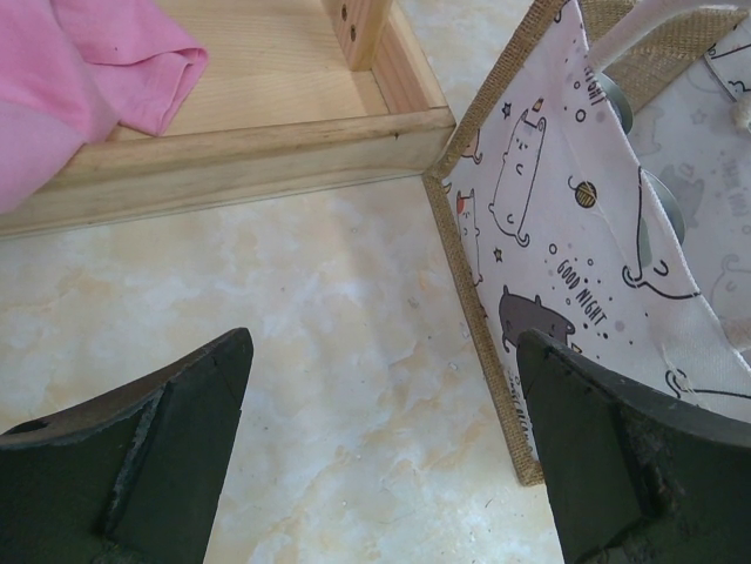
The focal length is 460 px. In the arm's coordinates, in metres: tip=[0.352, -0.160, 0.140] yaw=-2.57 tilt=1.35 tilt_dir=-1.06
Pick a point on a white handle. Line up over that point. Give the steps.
White handle: at (637, 22)
Spot straight below the gripper: (330, 413)
Offset right in the picture ≈ 0.079 m
Offset up in the picture ≈ 0.108 m
Picture right, in the arm's axes = (cos(yaw), sin(yaw)) = (cos(-2.57), sin(-2.57)) = (-0.841, -0.541)
Picture up, in the arm's axes = (-sin(yaw), cos(yaw)) = (0.541, -0.841)
Move = offset right × picture right + offset up × picture up = 0.079 × (-0.841, -0.541) + 0.108 × (0.541, -0.841) = (-0.008, -0.134) m
Target = tip + move = (0.352, -0.160) + (-0.008, -0.134) = (0.344, -0.294) m
Distance to move = √((-0.008)² + (-0.134)²) = 0.134 m
Lined up to begin with (within 0.02 m)? 0.134 ≥ 0.02, so no
